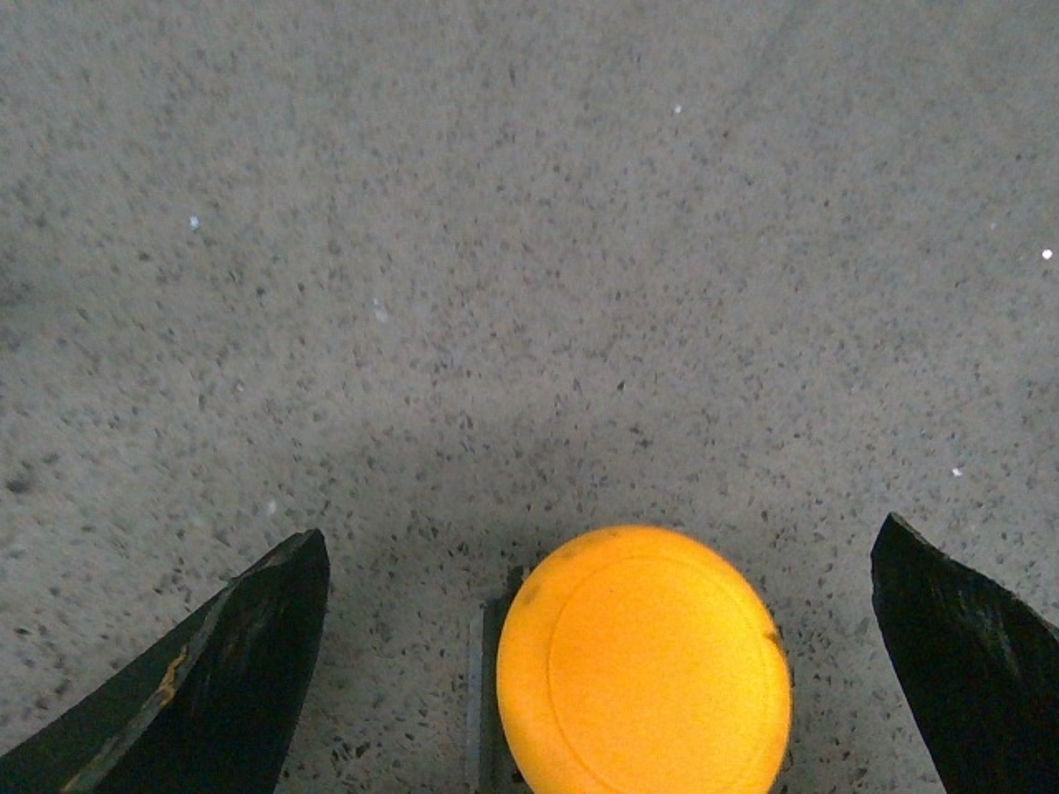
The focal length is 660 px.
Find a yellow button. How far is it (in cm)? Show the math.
Position in the image: (646, 679)
Edge pixels: (498, 660), (785, 660)
Size in pixels = 785 - 498 = 287 px
Real size ≈ 3.6 cm
Distance = focal length * real size / size in pixels = 660 * 3.6 / 287 = 8.3 cm
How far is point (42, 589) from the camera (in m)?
0.133
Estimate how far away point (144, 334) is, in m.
0.163
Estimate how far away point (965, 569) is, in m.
0.086
